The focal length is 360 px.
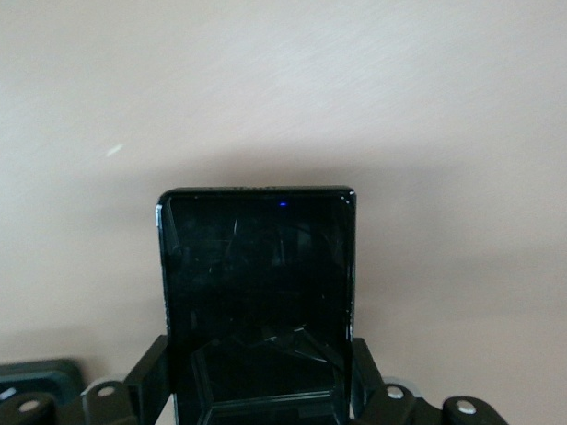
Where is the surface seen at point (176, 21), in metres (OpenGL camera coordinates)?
(-0.050, 0.090, -0.167)

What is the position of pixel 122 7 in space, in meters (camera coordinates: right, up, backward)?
(-0.075, 0.096, -0.166)

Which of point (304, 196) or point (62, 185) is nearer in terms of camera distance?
point (304, 196)

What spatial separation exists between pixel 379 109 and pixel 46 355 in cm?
23.7

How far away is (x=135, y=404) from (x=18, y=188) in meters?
0.140

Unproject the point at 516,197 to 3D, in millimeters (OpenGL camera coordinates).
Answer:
(120, 8, -181)

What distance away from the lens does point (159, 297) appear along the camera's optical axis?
0.201 meters

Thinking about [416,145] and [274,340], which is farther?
[416,145]

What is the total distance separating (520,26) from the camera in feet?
0.535

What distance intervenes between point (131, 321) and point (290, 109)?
0.489 feet

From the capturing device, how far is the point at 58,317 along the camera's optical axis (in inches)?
8.12

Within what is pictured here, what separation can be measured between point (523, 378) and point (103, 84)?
11.04 inches

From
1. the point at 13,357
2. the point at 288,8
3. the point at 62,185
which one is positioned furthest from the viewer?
the point at 13,357

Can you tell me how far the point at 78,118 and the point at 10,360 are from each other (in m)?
0.155

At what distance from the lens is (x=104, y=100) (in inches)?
6.95

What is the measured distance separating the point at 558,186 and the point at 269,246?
6.21 inches

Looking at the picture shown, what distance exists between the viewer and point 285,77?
0.562 ft

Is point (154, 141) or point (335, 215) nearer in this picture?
point (335, 215)

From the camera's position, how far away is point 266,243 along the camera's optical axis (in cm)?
12.0

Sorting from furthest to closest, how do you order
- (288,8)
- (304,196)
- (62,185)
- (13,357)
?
(13,357) → (62,185) → (288,8) → (304,196)

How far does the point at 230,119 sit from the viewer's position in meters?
0.177

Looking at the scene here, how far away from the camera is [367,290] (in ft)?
0.641

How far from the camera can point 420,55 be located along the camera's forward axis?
0.167m
